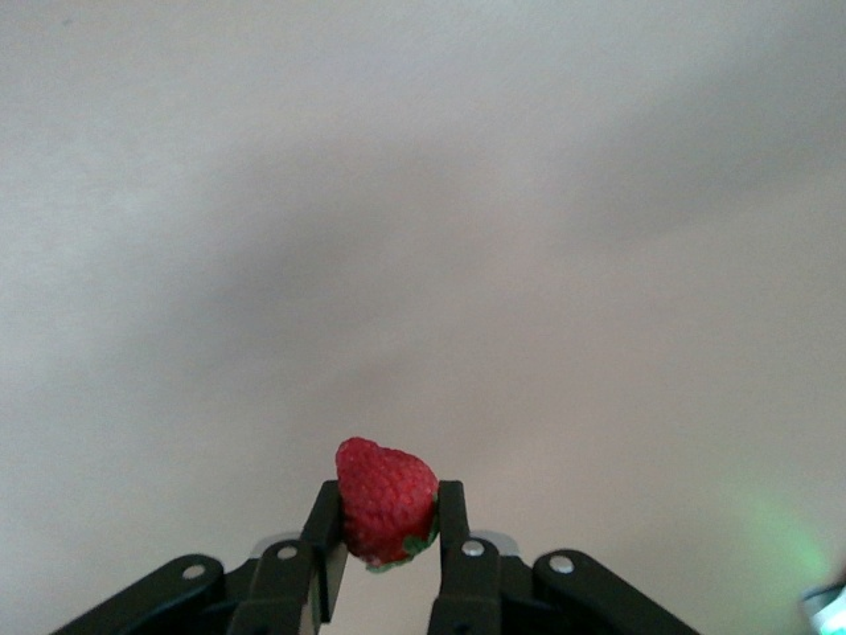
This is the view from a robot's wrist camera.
How far should the jaws open to grab the red strawberry near (389, 488), in metres? Round it.
Answer: 0.03 m
the depth at the red strawberry near (389, 488), in metres? Round it.
Answer: 0.14 m
